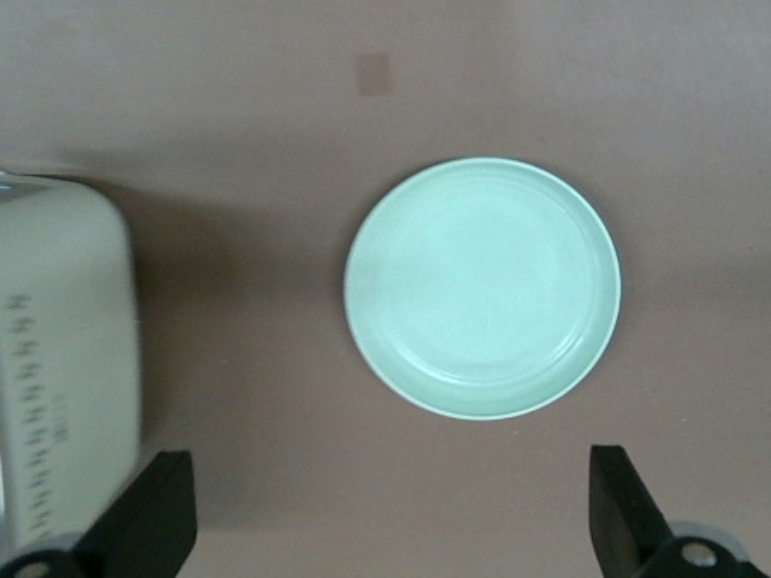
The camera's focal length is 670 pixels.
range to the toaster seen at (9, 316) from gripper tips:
284 millimetres.
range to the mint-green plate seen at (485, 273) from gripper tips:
340 millimetres.
